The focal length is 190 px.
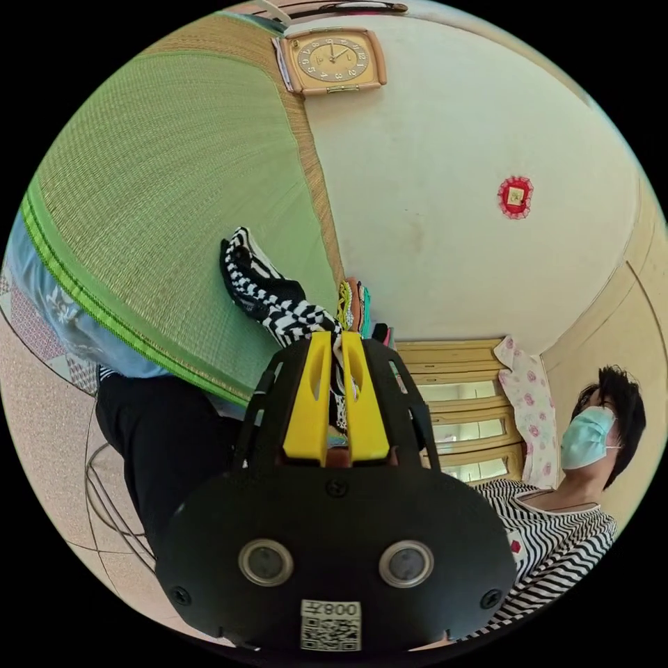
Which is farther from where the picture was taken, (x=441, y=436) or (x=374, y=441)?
(x=441, y=436)

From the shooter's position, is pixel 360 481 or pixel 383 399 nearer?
pixel 360 481

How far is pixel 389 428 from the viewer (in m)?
0.069

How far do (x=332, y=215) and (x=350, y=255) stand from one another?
0.275m

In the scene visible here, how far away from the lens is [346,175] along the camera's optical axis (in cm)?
69.6

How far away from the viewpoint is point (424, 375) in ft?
5.224

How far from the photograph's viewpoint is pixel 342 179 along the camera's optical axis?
71.6cm

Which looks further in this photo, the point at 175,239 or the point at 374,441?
the point at 175,239

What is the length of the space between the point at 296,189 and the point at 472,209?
856 mm

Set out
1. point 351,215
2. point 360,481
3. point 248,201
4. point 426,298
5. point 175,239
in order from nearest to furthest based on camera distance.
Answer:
point 360,481 → point 175,239 → point 248,201 → point 351,215 → point 426,298

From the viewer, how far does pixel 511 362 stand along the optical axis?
140.3cm

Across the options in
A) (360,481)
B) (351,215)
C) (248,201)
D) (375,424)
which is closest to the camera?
(360,481)

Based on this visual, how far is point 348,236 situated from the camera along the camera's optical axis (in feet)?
3.254

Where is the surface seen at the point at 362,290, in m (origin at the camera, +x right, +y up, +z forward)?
(0.141, 0.294, 1.127)

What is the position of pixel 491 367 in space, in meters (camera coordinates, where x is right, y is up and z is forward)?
(1.414, -0.250, 1.473)

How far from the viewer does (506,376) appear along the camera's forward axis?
136.4 centimetres

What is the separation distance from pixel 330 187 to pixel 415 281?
782 mm

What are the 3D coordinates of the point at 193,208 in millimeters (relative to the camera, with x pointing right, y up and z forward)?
(-189, 173, 178)

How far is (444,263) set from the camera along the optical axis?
1043 mm

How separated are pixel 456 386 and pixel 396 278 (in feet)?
3.590

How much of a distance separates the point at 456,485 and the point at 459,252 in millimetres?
1267

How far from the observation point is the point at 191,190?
16.6 cm

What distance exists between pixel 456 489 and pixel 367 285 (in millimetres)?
1337
